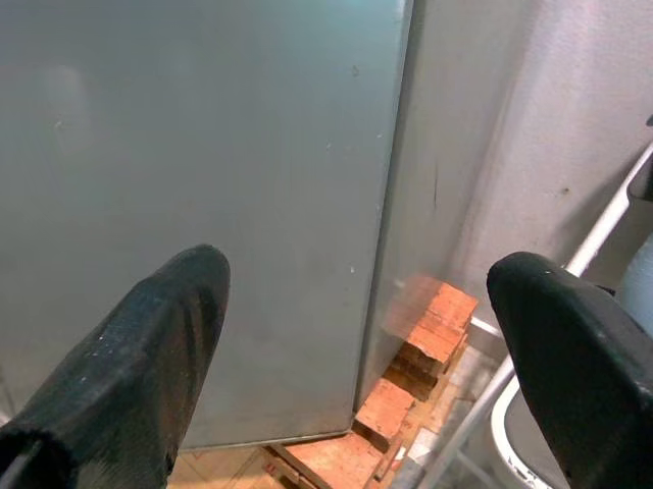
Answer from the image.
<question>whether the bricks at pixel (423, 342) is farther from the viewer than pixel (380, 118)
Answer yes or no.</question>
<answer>yes</answer>
